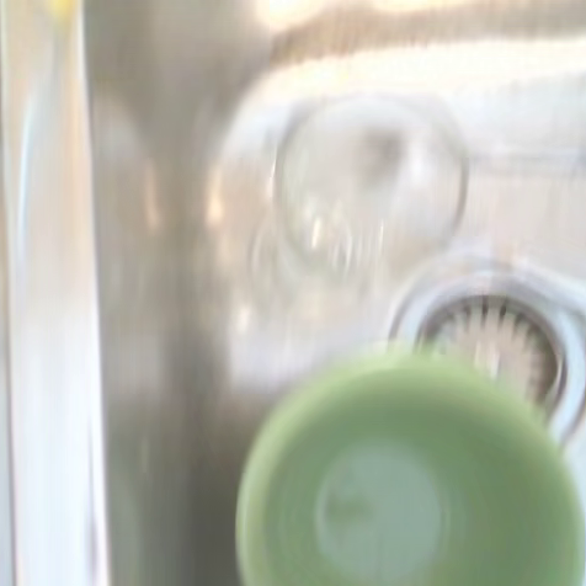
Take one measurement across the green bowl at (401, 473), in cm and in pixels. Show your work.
Physical size ≈ 15.0 cm
Opposite edges: (245, 472), (568, 472)
Size in the image = 568 − 245 = 323 px
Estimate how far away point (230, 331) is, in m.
0.432
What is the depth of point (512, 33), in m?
0.453
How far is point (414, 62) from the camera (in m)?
0.450
